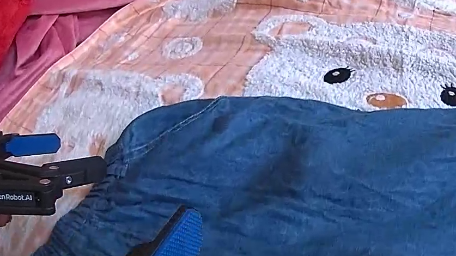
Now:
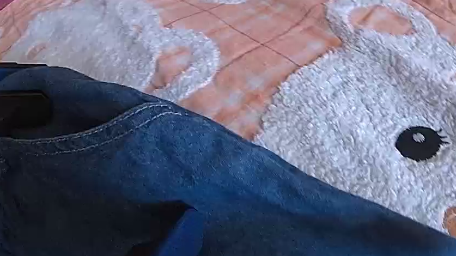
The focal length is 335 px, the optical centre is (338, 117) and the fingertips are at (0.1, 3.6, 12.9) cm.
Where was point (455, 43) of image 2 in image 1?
[341, 23]
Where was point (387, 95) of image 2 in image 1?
[309, 61]
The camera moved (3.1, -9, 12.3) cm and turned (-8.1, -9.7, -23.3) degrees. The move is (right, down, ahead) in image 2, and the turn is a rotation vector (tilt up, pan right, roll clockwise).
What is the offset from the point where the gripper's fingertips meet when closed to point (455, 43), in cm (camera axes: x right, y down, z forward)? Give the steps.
In image 1: (341, 23)
Lens distortion: small
Without the rotation = (341, 23) rotated by (8.1, 9.7, 23.3) degrees = (449, -11)
Disparity in y = -11 − 43 = -54 px
Pixels from centre = -11 − 117 = -128 px
Depth = (focal length × move down − pixels from centre × move ahead) / disparity = (335 × (-9) − (-128) × 12.3) / (-54) = (-3015 − (-1574.4)) / (-54) = -1440.6 / (-54) = 26.7 cm
Right of the camera ≈ 9.8 cm
Down from the camera ≈ -6.3 cm
Offset = (right, down, depth) − fingertips = (9.8, -6.3, 26.7) − (0.1, 3.6, 12.9) = (9.7, -9.9, 13.8) cm
Would the fingertips close on that exact spot? no
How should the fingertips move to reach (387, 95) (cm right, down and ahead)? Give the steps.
In image 1: (309, 61)
Lens distortion: small
Without the rotation = (309, 61) rotated by (8.1, 9.7, 23.3) degrees = (400, 16)
Disparity in y = 16 − 95 = -79 px
Pixels from centre = 16 − 117 = -101 px
Depth = (focal length × move down − pixels from centre × move ahead) / disparity = (335 × (-9) − (-101) × 12.3) / (-79) = (-3015 − (-1242.3)) / (-79) = -1772.7 / (-79) = 22.4 cm
Right of the camera = (x − centre x) × depth / focal length = (387 − 338) × 22.4 / 335 = 3.3 cm
Down from the camera = (y − centre y) × depth / focal length = (95 − 117) × 22.4 / 335 = -1.5 cm
Offset = (right, down, depth) − fingertips = (3.3, -1.5, 22.4) − (0.1, 3.6, 12.9) = (3.2, -5.1, 9.5) cm
Would the fingertips close on that exact spot? no
